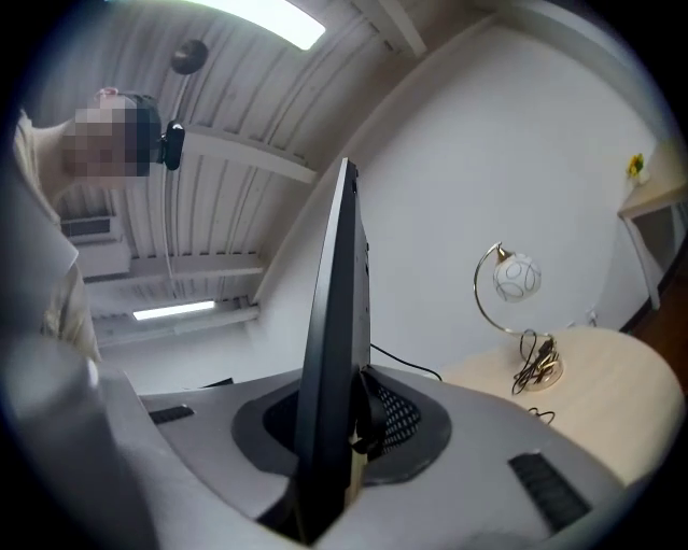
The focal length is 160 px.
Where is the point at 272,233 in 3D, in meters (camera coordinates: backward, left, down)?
(-2.228, 1.036, -0.614)

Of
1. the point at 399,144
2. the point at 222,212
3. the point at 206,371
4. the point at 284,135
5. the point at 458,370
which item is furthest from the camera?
the point at 206,371

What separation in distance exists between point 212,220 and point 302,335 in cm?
191.4

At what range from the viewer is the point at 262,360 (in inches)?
120.73

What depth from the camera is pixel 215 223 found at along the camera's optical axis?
1.690 m

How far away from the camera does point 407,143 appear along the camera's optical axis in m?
1.067

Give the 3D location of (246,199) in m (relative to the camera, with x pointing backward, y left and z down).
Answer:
(-1.685, 1.174, -0.906)

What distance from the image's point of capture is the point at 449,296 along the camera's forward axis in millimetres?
1021

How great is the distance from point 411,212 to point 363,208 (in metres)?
0.447

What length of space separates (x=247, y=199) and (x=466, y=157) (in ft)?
7.197

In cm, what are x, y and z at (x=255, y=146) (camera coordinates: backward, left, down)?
(-108.3, 75.5, -109.7)

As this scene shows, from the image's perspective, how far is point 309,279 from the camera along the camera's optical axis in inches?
76.64

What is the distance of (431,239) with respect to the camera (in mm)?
1072

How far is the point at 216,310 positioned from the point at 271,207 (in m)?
2.656

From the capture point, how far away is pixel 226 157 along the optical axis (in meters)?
0.973

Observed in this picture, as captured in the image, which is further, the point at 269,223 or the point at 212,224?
the point at 269,223

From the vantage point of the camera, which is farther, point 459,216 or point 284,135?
point 284,135

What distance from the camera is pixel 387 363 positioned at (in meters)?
1.373

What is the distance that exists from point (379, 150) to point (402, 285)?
1.206 m

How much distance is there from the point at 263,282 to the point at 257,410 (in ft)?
9.572

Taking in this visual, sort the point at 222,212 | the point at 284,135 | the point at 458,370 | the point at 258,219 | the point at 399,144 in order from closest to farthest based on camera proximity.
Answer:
the point at 458,370 < the point at 399,144 < the point at 284,135 < the point at 222,212 < the point at 258,219

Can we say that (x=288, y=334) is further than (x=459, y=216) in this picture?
Yes

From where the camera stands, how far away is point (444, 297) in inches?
41.15
